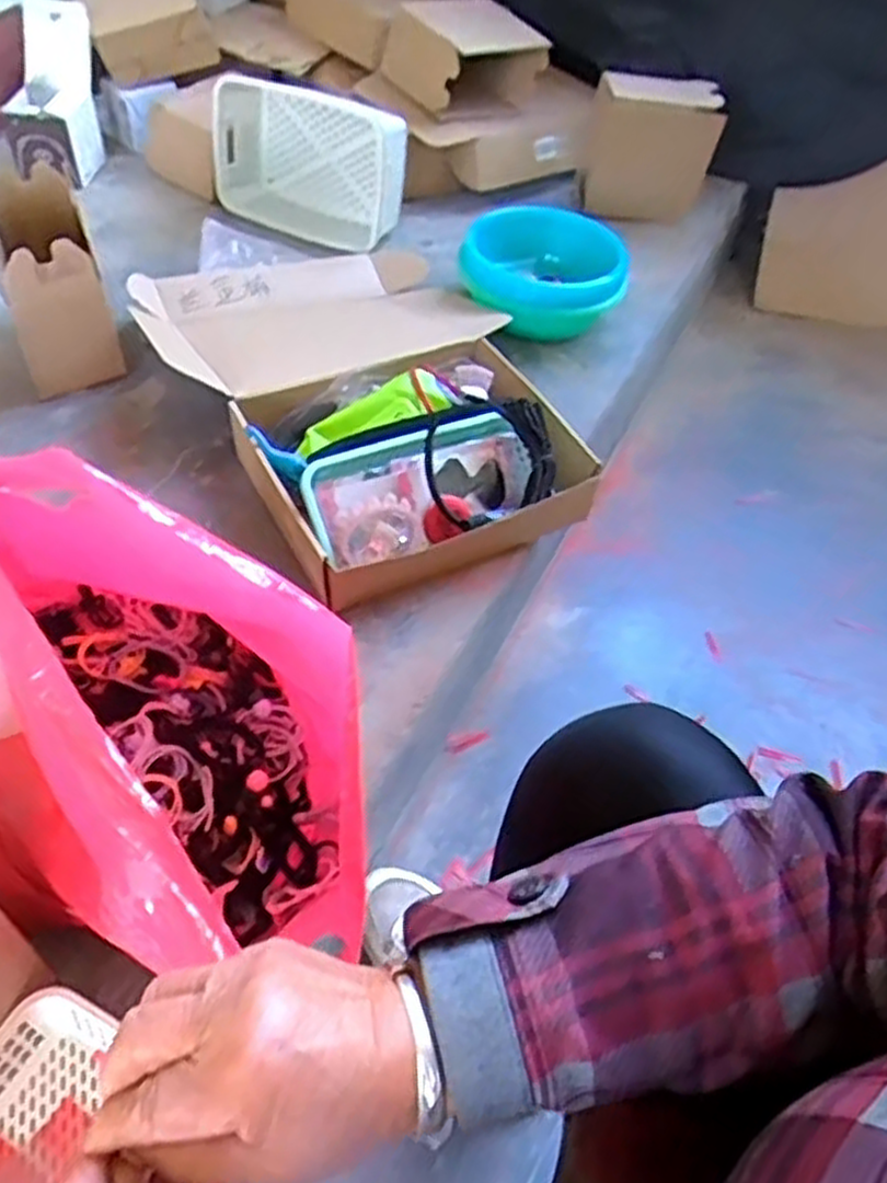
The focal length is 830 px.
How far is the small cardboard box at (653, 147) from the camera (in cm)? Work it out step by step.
Endpoints: (656, 77), (656, 222)
Physical size ≈ 26.7 cm
Apparent size = 222 - 77 = 145 px
Depth = focal length * physical size / apparent size = 830 * 26.7 / 145 = 152.8 cm
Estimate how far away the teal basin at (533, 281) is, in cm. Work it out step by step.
Endpoints: (459, 273), (629, 273)
Physical size ≈ 24.5 cm
Apparent size = 629 - 459 = 170 px
Depth = focal length * physical size / apparent size = 830 * 24.5 / 170 = 119.6 cm
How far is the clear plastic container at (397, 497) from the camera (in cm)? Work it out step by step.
Endpoints: (309, 520), (531, 460)
Physical size ≈ 23.8 cm
Apparent size = sqrt((531 - 309)^2 + (520 - 460)^2) = 230 px
Depth = focal length * physical size / apparent size = 830 * 23.8 / 230 = 85.9 cm
